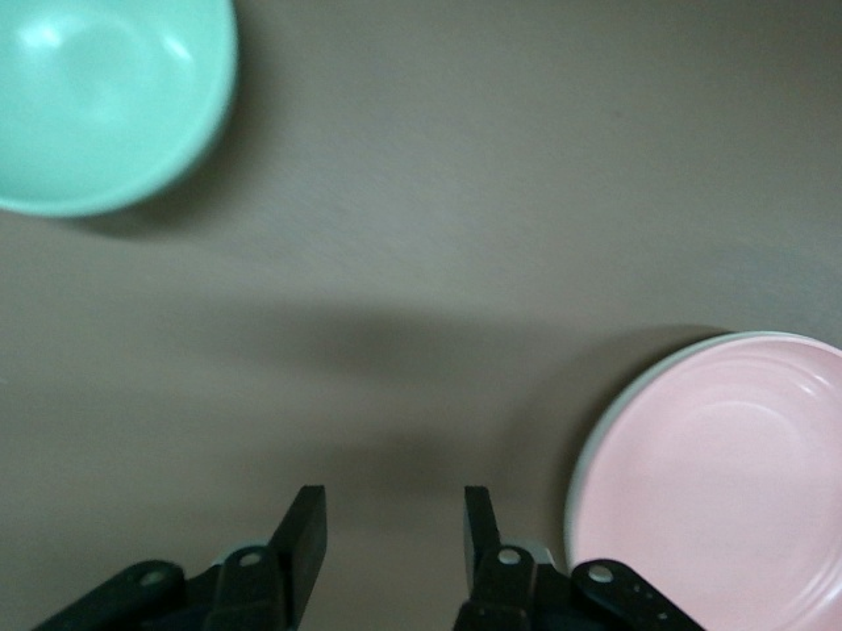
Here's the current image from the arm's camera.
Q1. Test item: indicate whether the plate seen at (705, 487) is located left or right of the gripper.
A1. I'd say right.

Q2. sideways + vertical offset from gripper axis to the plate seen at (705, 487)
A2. You'd move 16.5 cm to the right and 4.0 cm down.

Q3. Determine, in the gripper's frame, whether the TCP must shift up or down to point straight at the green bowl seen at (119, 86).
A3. It's up.

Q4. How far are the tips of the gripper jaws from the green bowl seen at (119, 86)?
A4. Around 21.9 cm, I'd say.

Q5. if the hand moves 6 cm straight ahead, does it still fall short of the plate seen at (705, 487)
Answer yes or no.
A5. Yes.

